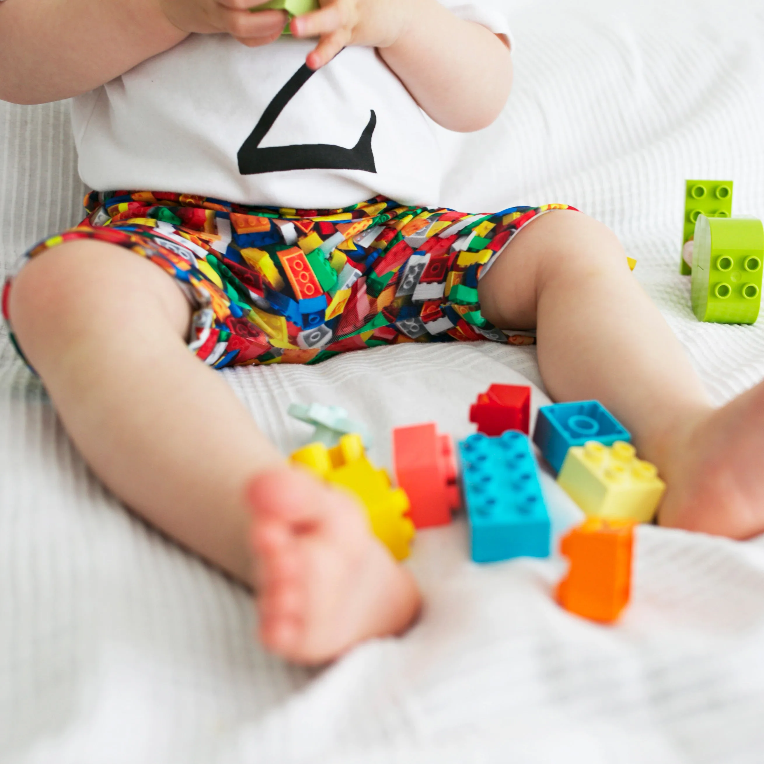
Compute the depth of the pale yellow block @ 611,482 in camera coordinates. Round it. About 49 cm.
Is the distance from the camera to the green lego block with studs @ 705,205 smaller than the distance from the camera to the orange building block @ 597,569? no
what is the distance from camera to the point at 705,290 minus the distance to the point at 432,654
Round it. Roughly 33 cm farther from the camera.
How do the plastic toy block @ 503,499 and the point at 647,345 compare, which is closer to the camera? The closer one is the plastic toy block @ 503,499.
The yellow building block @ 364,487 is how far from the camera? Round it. About 47 cm from the camera.
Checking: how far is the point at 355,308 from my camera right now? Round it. 71 cm from the camera.
